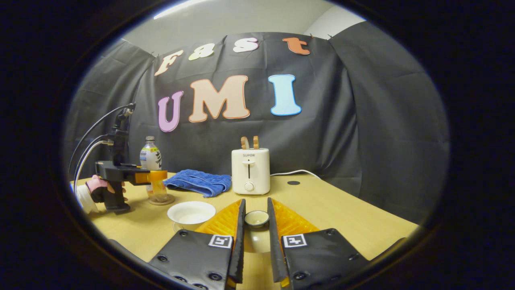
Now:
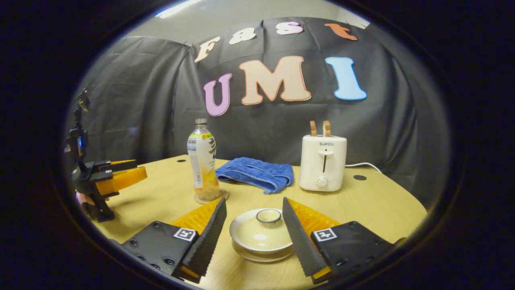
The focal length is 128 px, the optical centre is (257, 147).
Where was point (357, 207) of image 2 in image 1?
hidden
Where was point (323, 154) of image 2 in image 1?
[246, 163]
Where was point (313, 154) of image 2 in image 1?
[239, 164]
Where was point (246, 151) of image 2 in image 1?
[193, 164]
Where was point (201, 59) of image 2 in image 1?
[160, 72]
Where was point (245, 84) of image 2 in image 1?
[193, 102]
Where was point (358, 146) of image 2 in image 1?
[292, 156]
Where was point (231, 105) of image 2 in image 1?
[180, 122]
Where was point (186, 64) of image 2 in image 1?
[147, 77]
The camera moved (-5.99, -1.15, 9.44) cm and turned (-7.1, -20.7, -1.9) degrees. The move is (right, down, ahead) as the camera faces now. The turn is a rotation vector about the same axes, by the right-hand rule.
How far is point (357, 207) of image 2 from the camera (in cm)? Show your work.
In image 1: hidden, so can't triangulate
Depth ≈ 21.6 cm
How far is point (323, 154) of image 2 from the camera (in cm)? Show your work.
In image 1: (246, 163)
Lens distortion: too large to triangulate
Depth ≈ 30.1 cm
